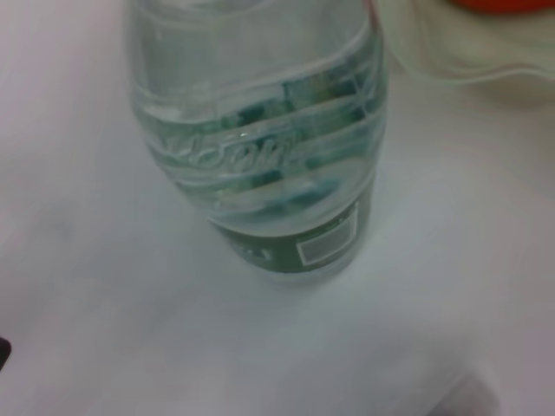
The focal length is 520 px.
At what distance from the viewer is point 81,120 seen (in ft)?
0.817

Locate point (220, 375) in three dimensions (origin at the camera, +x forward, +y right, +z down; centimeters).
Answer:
(20.6, -2.4, 6.5)

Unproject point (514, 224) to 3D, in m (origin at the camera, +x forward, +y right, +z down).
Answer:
(0.212, 0.093, 0.006)

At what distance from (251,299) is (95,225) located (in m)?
0.077

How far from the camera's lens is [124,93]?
251 mm

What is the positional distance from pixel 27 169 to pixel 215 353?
123 millimetres

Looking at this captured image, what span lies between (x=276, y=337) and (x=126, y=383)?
62 mm

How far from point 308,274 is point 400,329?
4.5cm

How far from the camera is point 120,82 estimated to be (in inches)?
9.97

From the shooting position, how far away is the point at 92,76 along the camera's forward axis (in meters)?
0.256

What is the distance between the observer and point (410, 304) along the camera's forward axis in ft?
0.678

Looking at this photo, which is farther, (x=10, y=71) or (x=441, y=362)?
(x=10, y=71)

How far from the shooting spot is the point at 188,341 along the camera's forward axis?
0.211 metres

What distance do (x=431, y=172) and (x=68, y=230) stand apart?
15.9cm

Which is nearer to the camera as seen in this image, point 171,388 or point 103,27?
point 171,388

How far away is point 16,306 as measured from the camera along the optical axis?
223mm

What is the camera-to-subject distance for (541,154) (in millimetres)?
221

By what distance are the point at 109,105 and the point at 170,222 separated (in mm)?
68

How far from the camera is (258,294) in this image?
0.702ft

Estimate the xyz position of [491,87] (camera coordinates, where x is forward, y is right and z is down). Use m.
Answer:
(0.232, 0.091, -0.053)

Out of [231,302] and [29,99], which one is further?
[29,99]
